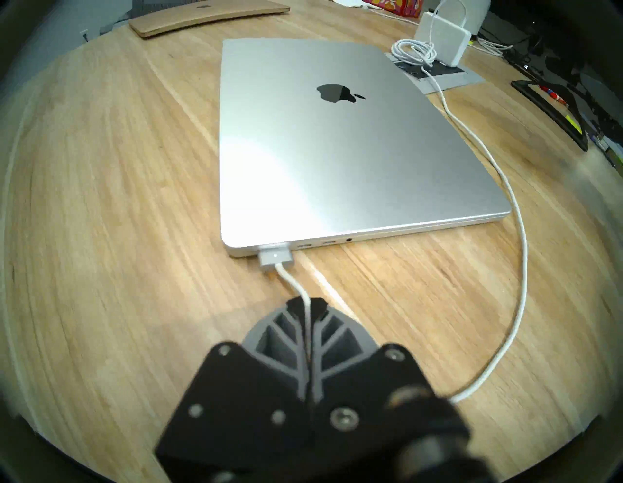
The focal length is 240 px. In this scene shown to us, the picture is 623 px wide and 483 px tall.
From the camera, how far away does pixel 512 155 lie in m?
0.246

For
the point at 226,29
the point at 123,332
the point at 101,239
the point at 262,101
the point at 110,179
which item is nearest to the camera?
the point at 123,332

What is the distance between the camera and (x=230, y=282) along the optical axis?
13.2 cm

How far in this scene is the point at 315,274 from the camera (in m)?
0.141

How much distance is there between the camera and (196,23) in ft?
1.109

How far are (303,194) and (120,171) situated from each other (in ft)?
0.475

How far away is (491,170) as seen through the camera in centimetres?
22.0

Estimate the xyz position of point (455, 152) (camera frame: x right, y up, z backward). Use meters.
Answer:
(0.129, 0.078, -0.196)

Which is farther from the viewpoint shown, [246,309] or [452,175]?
[452,175]

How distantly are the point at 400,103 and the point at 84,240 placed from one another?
0.957 feet

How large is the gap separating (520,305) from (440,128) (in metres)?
0.169

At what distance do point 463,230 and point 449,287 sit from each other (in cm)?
5.4

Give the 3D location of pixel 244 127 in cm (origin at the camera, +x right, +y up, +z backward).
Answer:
(-5.0, 8.7, -17.6)

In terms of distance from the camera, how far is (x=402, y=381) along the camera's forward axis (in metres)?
0.063

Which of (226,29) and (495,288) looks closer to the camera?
(495,288)

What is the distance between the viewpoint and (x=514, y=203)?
0.199 m

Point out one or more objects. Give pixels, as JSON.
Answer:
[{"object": "charging cable", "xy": [520, 217]}]

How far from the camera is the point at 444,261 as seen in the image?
15.7 cm
